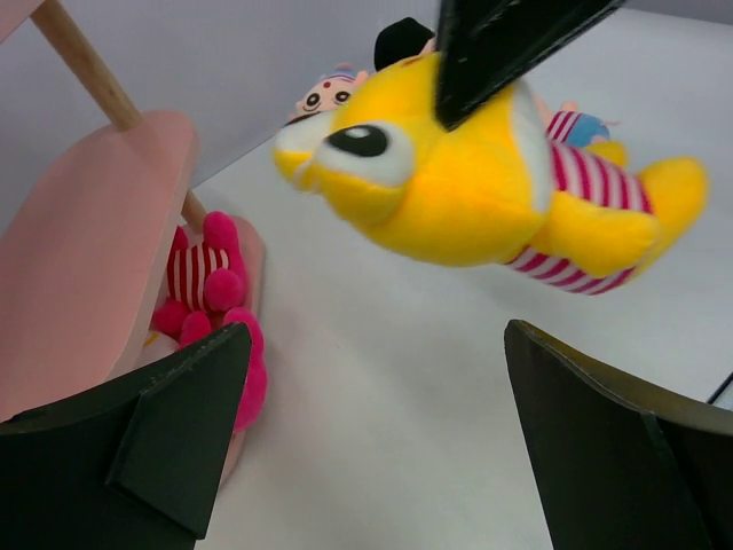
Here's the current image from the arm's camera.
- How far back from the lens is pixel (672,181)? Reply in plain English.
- It's about 19.9cm away.
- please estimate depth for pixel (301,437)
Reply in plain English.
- Its depth is about 42.6cm.
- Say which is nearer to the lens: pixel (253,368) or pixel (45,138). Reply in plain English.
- Looks like pixel (253,368).
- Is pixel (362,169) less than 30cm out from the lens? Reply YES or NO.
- YES
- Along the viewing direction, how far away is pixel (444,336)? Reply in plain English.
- Close to 45.6cm.
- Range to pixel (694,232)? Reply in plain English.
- Estimated at 45.8cm.
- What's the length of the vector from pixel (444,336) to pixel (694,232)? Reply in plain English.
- They're about 28.1cm apart.
